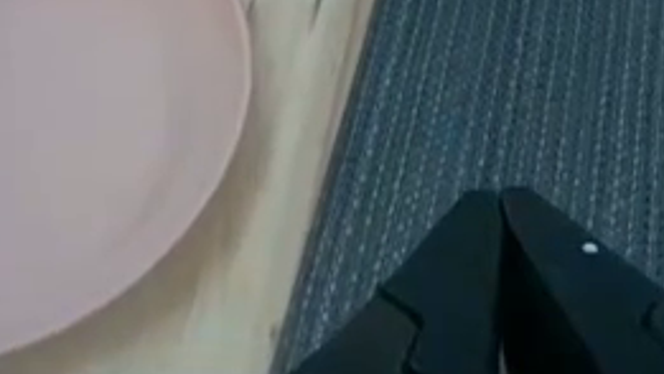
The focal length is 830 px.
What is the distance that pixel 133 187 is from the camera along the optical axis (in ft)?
0.996

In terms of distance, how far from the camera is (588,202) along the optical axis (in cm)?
29.7

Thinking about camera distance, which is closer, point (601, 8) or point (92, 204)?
point (92, 204)

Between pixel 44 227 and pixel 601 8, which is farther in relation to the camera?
pixel 601 8

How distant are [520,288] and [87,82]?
0.268 metres

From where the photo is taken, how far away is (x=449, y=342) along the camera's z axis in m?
0.067

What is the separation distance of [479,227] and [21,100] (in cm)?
26.7

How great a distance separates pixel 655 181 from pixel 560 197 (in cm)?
3.7

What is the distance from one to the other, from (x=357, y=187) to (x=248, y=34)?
69mm

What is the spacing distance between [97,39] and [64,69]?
0.017m

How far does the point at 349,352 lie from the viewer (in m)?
0.066

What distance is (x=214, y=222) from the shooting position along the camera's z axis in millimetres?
303

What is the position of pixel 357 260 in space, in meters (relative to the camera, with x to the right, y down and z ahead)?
(0.010, 0.025, 0.294)

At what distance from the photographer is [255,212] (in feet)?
0.997

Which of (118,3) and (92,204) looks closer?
(92,204)

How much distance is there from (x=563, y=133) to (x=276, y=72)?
0.115 metres

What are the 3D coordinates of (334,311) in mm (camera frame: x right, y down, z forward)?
(2, 41, 287)

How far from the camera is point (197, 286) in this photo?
0.294 m

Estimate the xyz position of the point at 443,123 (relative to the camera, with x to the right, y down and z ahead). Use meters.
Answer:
(0.043, -0.025, 0.314)

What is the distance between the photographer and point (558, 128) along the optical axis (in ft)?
1.016

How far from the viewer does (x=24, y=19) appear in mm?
336
